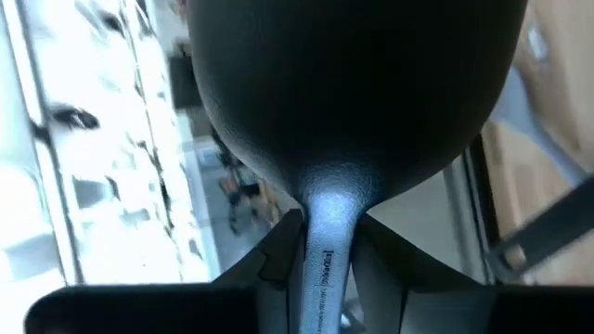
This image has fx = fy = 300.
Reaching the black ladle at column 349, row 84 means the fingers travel 0.001 metres right, 0.050 metres up and 0.026 metres back.
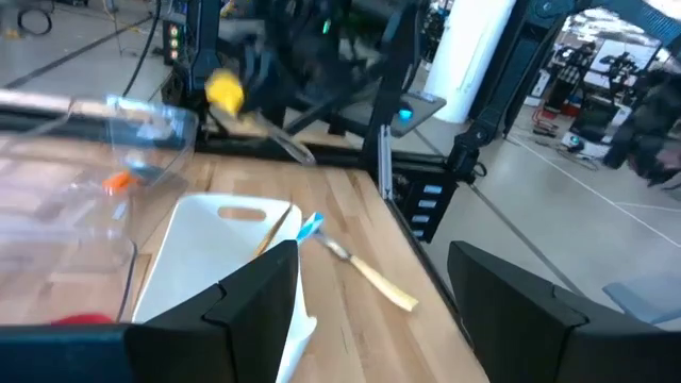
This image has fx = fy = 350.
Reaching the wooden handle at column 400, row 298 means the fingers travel 0.060 metres right, 0.212 metres down and 0.263 metres forward.
